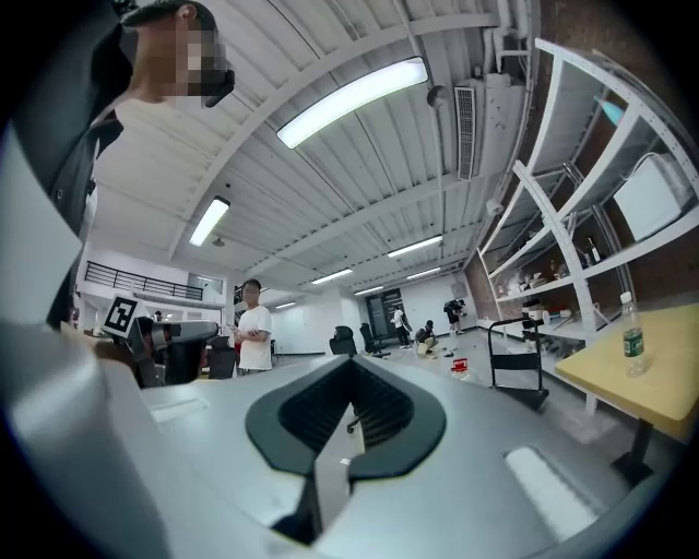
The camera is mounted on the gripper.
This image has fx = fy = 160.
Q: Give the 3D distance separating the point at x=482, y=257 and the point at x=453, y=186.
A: about 135.7 centimetres
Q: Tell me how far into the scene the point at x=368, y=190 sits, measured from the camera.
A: about 222.5 centimetres
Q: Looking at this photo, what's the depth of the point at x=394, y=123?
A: about 131.7 centimetres
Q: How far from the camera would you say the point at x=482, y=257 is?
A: about 248.3 centimetres
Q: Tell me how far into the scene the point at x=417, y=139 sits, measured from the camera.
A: about 149.9 centimetres
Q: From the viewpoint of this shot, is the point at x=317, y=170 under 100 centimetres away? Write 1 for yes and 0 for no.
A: 0
